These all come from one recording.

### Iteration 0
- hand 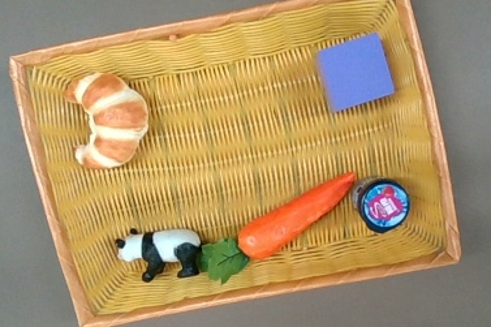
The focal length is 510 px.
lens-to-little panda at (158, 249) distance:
528 mm.

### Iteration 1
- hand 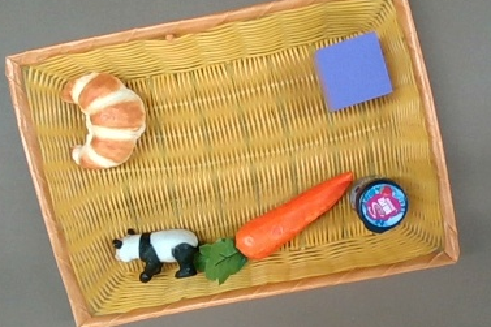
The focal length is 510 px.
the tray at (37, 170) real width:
278 mm.
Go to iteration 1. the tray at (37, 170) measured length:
397 mm.
